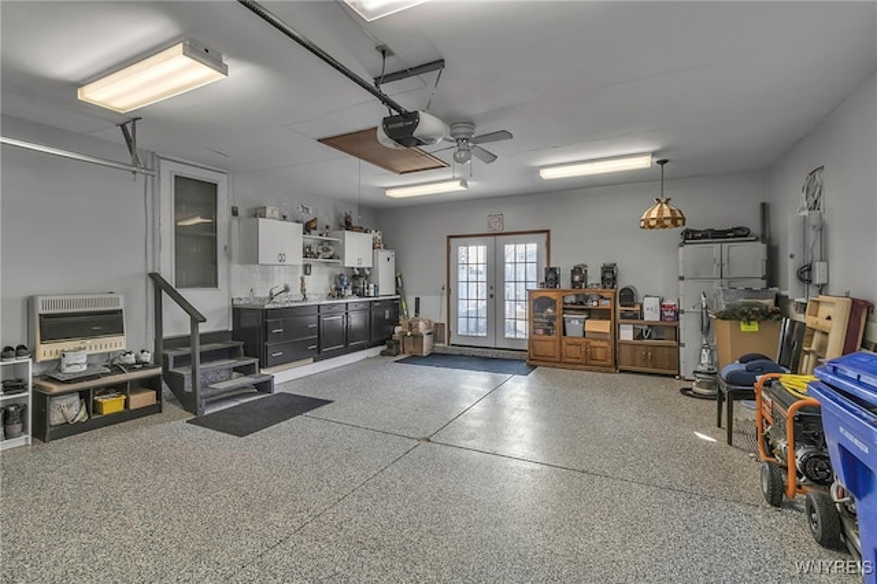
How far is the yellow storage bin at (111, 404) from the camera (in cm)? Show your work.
Endpoints: (94, 406), (125, 403)
Real size ≈ 29.8 cm
Apparent size = √((125 − 94)² + (406 − 403)²) = 31 px
Focal length ≈ 420 px
Distance from the camera = focal length × real size / apparent size = 420 × 29.8 / 31 = 403.7 cm
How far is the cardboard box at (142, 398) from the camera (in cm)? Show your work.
Endpoints: (127, 399), (157, 399)
Real size ≈ 29.6 cm
Apparent size = 157 − 127 = 30 px
Distance from the camera = focal length × real size / apparent size = 420 × 29.6 / 30 = 414.4 cm
